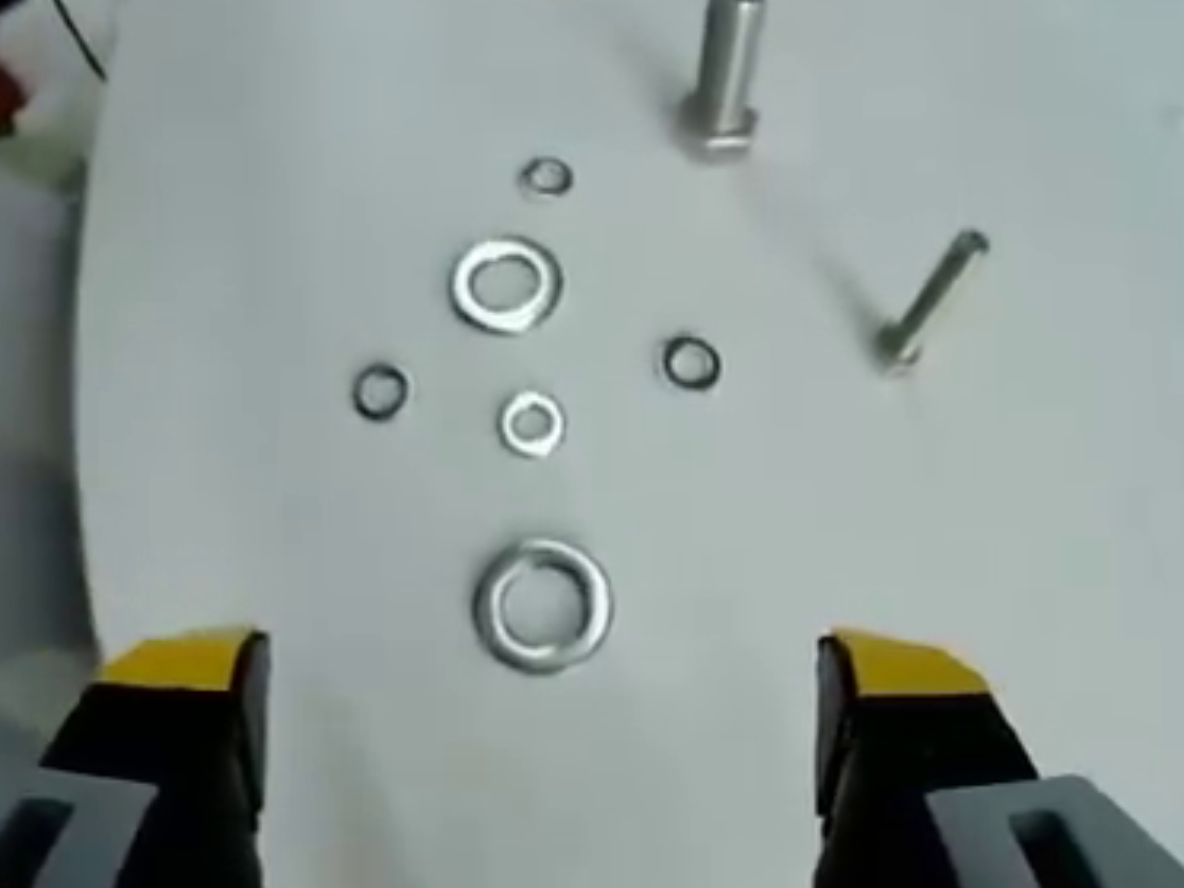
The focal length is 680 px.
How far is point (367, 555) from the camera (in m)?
0.172
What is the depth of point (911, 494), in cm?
16.4
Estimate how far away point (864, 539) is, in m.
0.160
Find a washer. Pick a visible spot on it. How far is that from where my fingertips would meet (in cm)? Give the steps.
Where the fingertips would meet: pixel (530, 658), depth ≈ 12.5 cm
Washer: pixel (533, 555), depth ≈ 16.8 cm
Ahead = object depth − fingertip depth = 16.8 − 12.5 = 4.3 cm
Right of the fingertips ≈ 0.2 cm
Down from the fingertips ≈ -0.9 cm
Straight-line distance = √(ahead² + right² + down²) = √(4.3² + 0.2² + (-0.9)²) = 4.4 cm
